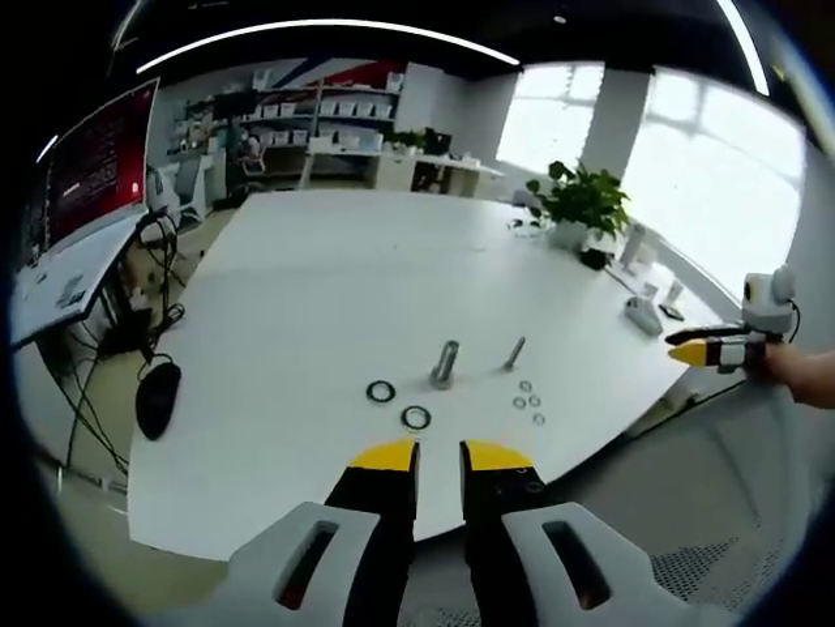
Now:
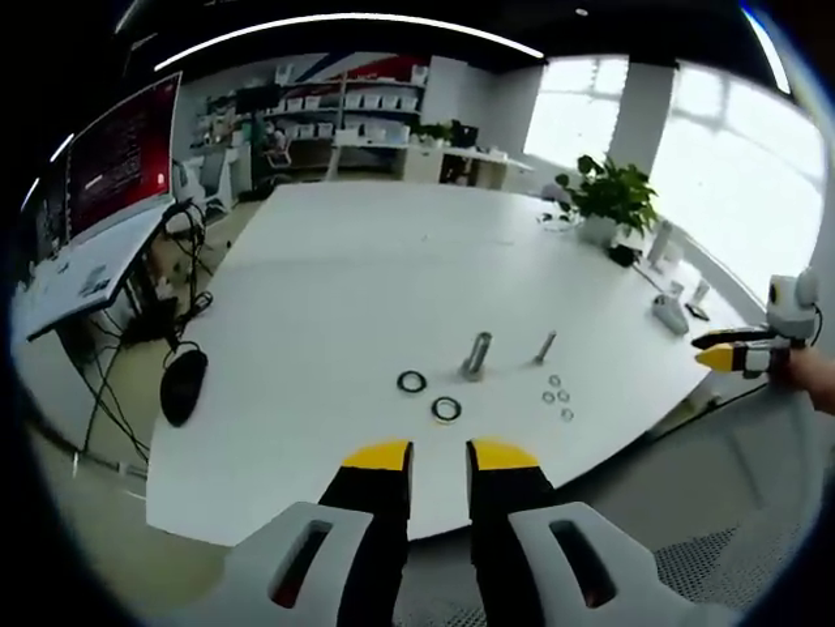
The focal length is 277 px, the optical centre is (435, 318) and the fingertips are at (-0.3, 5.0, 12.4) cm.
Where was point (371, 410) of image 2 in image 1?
[342, 420]
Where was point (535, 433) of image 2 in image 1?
[507, 438]
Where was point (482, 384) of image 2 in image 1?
[451, 392]
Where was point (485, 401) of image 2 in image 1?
[456, 409]
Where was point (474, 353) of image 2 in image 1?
[442, 361]
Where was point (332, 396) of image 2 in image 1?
[303, 406]
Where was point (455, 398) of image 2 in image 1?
[425, 407]
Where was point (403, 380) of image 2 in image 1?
[372, 390]
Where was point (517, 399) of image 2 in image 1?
[487, 405]
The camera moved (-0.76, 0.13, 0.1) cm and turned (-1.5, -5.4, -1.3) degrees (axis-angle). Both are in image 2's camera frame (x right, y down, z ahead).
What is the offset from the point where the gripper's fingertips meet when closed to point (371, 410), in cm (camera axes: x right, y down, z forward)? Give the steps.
In image 1: (342, 420)
Lens distortion: small
Corrected for the turn = (342, 420) rotated by (1.5, 5.4, 1.3) degrees = (369, 407)
Shift in y = 407 - 410 = -3 px, too small to triangulate
Depth ~ 29.2 cm
Right of the camera ~ -7.2 cm
Down from the camera ~ 10.3 cm
Offset = (right, down, depth) - fingertips = (-7.2, 10.3, 29.2) - (-0.3, 5.0, 12.4) = (-6.9, 5.3, 16.8) cm
Would the fingertips close on that exact spot? no
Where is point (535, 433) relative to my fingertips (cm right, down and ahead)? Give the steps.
In image 1: (507, 438)
Lens distortion: too large to triangulate
Depth ~ 29.7 cm
Right of the camera ~ 12.1 cm
Down from the camera ~ 13.8 cm
Offset = (right, down, depth) - fingertips = (12.1, 13.8, 29.7) - (-0.3, 5.0, 12.4) = (12.4, 8.8, 17.3) cm
Would the fingertips close on that exact spot? no
